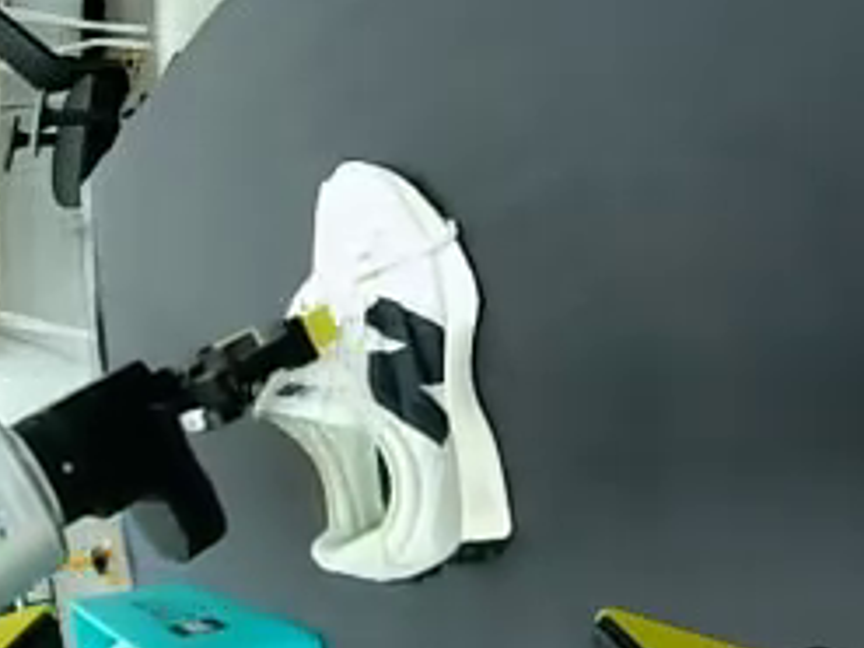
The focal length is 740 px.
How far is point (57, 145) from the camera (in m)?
2.657
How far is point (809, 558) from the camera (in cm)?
29.3
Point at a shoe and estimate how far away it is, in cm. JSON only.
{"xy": [386, 415], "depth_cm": 44.1}
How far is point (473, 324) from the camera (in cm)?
47.1
